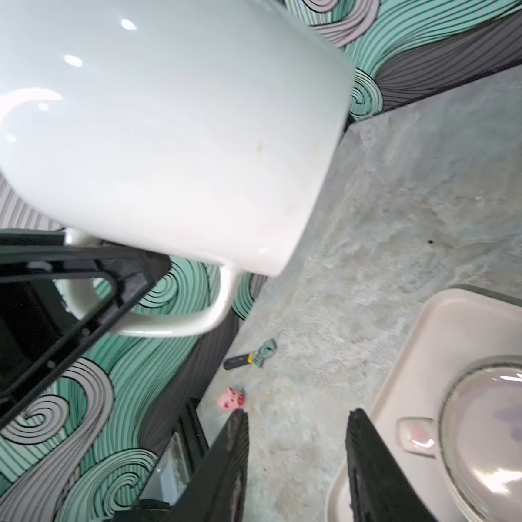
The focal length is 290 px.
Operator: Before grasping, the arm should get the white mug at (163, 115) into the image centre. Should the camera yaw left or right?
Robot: Left
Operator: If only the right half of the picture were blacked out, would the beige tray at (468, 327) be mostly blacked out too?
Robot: Yes
